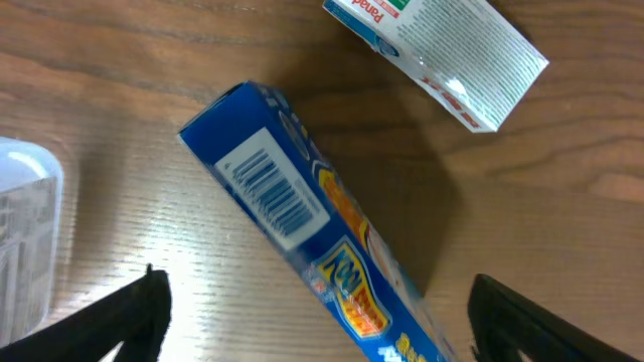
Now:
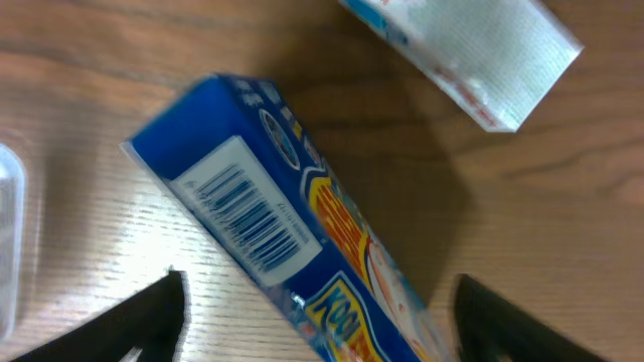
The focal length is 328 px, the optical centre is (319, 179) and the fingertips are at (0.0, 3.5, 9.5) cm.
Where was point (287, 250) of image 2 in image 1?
[302, 218]
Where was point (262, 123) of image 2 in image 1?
[281, 120]
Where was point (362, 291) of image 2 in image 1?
[363, 254]
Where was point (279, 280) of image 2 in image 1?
[296, 242]
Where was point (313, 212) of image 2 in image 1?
[322, 190]
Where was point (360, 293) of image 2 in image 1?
[361, 255]
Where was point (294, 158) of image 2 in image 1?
[305, 151]
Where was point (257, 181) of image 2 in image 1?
[279, 163]
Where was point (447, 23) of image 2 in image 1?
[432, 37]
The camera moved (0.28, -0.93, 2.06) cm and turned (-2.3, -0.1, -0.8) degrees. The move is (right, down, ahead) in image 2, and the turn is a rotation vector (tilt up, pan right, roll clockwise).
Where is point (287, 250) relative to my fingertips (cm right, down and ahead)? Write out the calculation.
Same point in image 1: (302, 218)
Lens distortion: small
With the camera's turn undone = (302, 218) rotated by (2.3, 0.1, 0.8) degrees = (302, 204)
Disparity in y = 204 - 250 = -46 px
Pixels from centre = 204 - 179 = 25 px
Depth = (focal length × move down - pixels from centre × move ahead) / disparity = (328 × (-0.93) - 25 × 2.06) / (-46) = (-305.04 - 51.5) / (-46) = -356.54 / (-46) = 7.8 cm
Right of the camera = (x - centre x) × depth / focal length = (287 - 319) × 7.8 / 328 = -0.8 cm
Down from the camera = (y - centre y) × depth / focal length = (250 - 179) × 7.8 / 328 = 1.7 cm
From the fingertips = (right, down, depth) - fingertips = (-0.8, 1.7, 7.8) - (0.0, 3.5, 9.5) = (-0.8, -1.8, -1.7) cm
Between the fingers? no
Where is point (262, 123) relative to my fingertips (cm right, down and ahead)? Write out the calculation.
Same point in image 1: (281, 120)
Lens distortion: small
With the camera's turn undone = (281, 120) rotated by (2.3, 0.1, 0.8) degrees = (282, 106)
Disparity in x = 282 - 262 = 20 px
Pixels from centre = 282 - 319 = -37 px
Depth = (focal length × move right - pixels from centre × move ahead) / disparity = (328 × 0.28 - (-37) × 2.06) / 20 = (91.84 - (-76.22)) / 20 = 168.06 / 20 = 8.4 cm
Right of the camera = (x - centre x) × depth / focal length = (262 - 319) × 8.4 / 328 = -1.5 cm
Down from the camera = (y - centre y) × depth / focal length = (123 - 179) × 8.4 / 328 = -1.4 cm
From the fingertips = (right, down, depth) - fingertips = (-1.5, -1.4, 8.4) - (0.0, 3.5, 9.5) = (-1.5, -4.9, -1.1) cm
Between the fingers? no
